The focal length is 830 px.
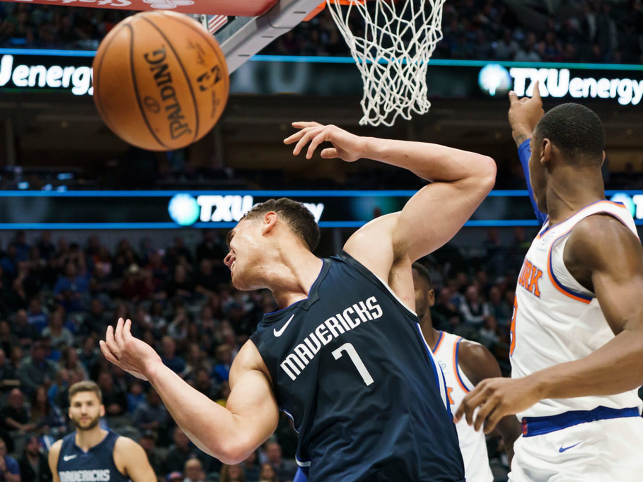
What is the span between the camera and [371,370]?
7.65 ft

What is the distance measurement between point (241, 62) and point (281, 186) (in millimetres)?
8573

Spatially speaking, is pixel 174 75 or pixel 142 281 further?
pixel 142 281

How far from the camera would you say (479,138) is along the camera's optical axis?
19.0 m

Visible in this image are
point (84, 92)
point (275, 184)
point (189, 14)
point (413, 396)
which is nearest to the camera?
point (413, 396)

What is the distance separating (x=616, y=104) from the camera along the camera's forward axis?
1301cm

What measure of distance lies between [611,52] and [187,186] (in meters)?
7.67

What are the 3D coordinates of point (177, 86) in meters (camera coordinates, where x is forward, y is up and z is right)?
(2.93, 0.54, -0.51)

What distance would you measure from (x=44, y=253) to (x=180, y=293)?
212 cm

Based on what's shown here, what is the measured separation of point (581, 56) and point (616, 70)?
1496mm

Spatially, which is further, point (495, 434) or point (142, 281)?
point (142, 281)

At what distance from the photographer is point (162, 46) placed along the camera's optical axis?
9.58 feet

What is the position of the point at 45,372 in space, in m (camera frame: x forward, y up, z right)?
(9.85, -1.55, -3.25)

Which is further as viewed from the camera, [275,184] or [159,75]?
[275,184]

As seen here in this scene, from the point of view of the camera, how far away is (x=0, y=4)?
42.7 feet

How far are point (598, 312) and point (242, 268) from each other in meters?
1.09

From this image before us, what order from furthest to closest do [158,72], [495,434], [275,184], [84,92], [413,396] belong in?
[275,184] > [84,92] > [495,434] > [158,72] > [413,396]

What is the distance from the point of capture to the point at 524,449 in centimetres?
257

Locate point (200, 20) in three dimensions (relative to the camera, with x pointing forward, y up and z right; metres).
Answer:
(5.02, 1.33, -0.73)

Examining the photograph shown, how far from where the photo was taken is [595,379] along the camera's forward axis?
6.47 ft

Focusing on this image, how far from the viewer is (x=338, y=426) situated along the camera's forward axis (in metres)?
2.30

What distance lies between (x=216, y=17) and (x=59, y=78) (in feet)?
21.6

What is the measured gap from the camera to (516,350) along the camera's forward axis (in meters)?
2.66
